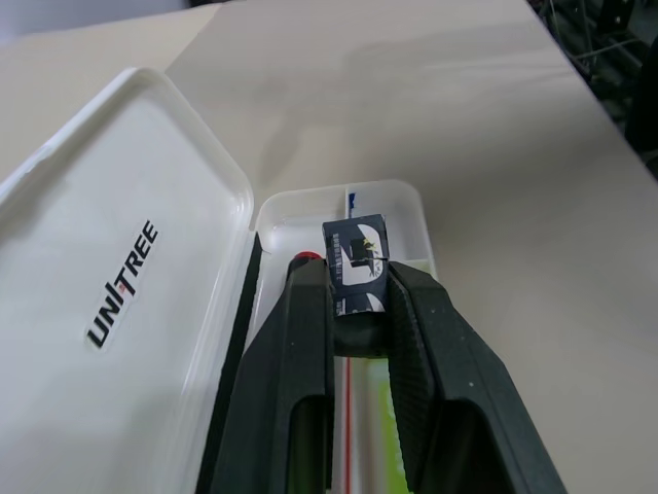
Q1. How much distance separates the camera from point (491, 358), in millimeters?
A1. Its depth is about 65 mm.

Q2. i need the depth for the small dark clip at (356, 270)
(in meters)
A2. I'd estimate 0.095 m.

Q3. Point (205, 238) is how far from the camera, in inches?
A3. The camera is 7.5 in from point (205, 238).

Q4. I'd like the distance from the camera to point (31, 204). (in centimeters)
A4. I'd say 11.5 cm.

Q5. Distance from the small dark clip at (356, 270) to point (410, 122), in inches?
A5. Straight line: 9.0 in.

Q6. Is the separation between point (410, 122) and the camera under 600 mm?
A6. Yes.

